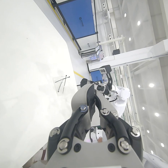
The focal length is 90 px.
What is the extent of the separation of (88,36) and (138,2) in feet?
6.850

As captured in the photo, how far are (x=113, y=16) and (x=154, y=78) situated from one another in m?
3.520

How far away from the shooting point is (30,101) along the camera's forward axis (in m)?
0.272

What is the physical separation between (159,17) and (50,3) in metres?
2.778

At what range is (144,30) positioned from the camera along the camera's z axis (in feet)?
8.630

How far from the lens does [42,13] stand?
0.435 meters

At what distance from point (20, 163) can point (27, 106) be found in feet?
0.464

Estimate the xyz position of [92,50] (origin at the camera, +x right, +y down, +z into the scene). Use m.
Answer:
(0.343, -1.384, 3.488)

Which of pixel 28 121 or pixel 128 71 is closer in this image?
pixel 28 121

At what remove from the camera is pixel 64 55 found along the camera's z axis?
2.043 feet

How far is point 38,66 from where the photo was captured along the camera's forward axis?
0.348 metres

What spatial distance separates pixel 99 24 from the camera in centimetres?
393.6

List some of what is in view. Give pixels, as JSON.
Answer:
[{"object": "loose ties", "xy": [60, 86]}]

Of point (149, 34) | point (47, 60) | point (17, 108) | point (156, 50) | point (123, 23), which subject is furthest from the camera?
point (123, 23)

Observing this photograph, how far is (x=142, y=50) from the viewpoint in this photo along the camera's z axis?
239.0cm

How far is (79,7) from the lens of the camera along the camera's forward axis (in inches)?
74.09

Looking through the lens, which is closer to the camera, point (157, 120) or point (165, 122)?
point (165, 122)

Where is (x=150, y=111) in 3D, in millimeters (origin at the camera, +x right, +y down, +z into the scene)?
(2708, 1130, 2998)
